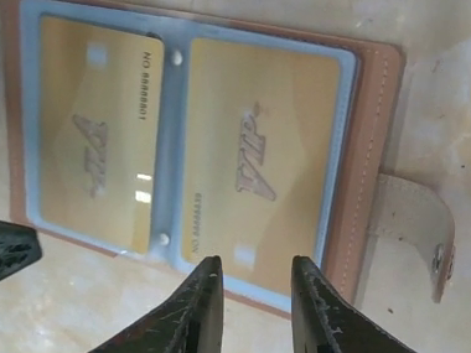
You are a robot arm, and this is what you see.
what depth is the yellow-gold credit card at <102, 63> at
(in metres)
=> It's about 0.199 m away.
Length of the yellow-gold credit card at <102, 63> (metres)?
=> Roughly 0.085 m.
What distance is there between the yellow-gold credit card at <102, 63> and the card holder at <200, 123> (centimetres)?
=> I get 4.4 cm.
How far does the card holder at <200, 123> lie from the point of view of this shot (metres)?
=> Looks like 0.194 m.
